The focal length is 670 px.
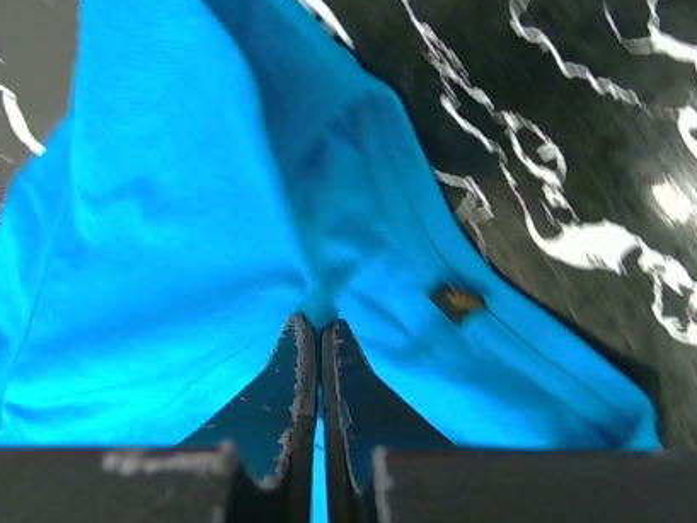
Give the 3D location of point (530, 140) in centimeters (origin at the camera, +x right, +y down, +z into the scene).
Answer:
(6.0, -4.0, 22.3)

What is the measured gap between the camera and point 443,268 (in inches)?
9.43

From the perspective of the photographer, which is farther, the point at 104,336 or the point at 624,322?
the point at 104,336

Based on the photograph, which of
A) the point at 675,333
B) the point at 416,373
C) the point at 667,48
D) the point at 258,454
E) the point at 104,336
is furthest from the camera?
the point at 104,336

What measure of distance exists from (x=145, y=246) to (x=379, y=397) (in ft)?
0.601

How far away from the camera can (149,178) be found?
250 millimetres

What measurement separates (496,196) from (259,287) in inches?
3.56

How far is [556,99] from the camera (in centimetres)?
21.6

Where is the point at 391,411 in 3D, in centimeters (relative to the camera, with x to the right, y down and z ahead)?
(0.6, 2.1, 9.3)

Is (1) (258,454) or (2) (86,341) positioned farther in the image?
(2) (86,341)

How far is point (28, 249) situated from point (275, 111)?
0.480 ft

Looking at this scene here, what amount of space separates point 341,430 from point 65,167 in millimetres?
240

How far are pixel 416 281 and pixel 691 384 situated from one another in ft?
0.319

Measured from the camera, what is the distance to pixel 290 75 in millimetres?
234

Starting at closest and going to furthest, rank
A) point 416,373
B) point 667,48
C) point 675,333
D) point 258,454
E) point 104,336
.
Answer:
point 258,454
point 667,48
point 675,333
point 416,373
point 104,336

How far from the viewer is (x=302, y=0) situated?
9.39 inches

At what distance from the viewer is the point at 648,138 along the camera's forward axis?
0.210 m

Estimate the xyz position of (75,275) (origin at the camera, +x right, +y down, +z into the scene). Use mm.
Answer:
(-116, 6, 280)

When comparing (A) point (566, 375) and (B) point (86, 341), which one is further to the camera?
(B) point (86, 341)

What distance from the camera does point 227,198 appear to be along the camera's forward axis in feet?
0.784

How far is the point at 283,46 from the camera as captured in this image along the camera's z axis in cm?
23.4

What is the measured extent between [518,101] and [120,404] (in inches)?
8.31

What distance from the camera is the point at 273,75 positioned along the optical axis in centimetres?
23.5
